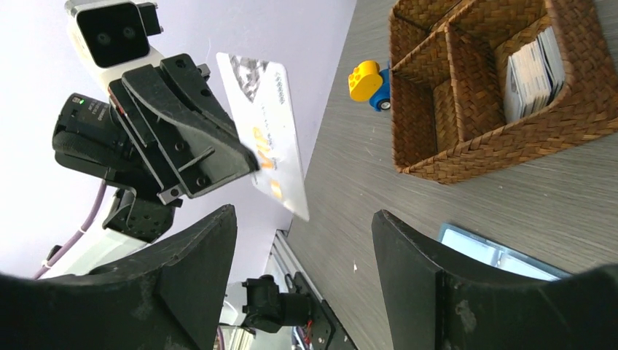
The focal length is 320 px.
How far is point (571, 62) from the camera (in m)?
0.226
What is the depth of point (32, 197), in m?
0.657
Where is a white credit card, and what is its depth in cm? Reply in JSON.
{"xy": [253, 78], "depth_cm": 14.5}
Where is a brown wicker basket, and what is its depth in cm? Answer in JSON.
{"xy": [490, 27], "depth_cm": 34.4}
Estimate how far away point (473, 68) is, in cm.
34.0
